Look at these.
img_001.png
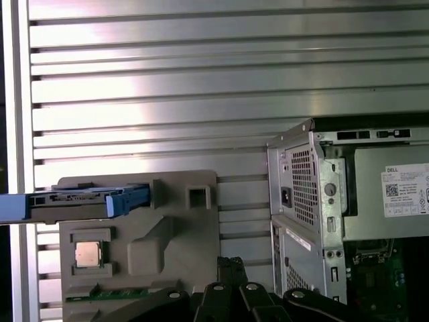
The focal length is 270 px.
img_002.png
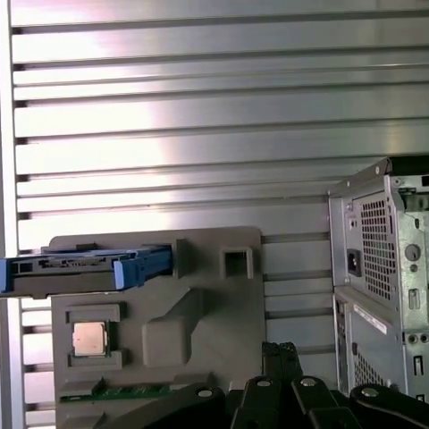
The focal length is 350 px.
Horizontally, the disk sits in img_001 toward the left.
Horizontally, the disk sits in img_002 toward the left.
